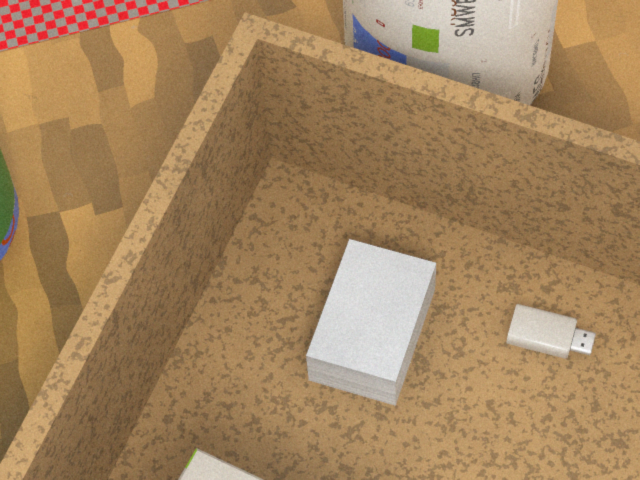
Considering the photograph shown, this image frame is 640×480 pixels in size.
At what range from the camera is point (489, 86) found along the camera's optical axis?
23.25 inches

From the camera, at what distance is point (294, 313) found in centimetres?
58.6

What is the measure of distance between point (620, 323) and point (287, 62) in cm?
14.0

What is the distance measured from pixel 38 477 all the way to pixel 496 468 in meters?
0.149

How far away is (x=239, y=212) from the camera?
23.64 inches

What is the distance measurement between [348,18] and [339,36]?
0.049 meters

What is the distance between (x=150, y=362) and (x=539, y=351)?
0.127m

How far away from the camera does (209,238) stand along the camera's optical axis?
0.577m

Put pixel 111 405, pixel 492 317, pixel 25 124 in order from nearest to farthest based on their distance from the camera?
pixel 111 405
pixel 492 317
pixel 25 124

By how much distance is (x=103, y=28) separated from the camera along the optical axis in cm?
65.0

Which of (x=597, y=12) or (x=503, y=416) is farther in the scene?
(x=597, y=12)

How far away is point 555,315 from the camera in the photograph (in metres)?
0.575

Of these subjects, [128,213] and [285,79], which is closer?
[285,79]

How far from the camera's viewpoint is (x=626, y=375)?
0.570 m

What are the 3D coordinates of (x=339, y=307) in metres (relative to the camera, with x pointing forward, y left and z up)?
(0.565, -0.006, -0.022)

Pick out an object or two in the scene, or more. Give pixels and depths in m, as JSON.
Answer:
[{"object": "plug", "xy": [548, 332], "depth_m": 0.572}]

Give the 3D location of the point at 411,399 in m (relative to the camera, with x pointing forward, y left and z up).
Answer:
(0.569, -0.030, -0.052)

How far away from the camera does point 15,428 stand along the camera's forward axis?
574 mm
